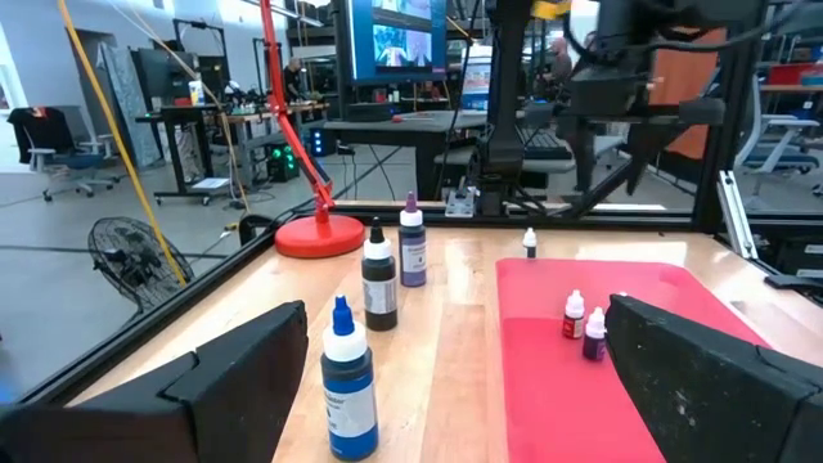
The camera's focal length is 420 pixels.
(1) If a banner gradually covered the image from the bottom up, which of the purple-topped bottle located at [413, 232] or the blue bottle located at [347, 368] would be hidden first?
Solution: the blue bottle
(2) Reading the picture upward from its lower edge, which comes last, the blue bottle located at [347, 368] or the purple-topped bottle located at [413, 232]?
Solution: the purple-topped bottle
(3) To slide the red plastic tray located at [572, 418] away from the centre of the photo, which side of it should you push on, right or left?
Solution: left
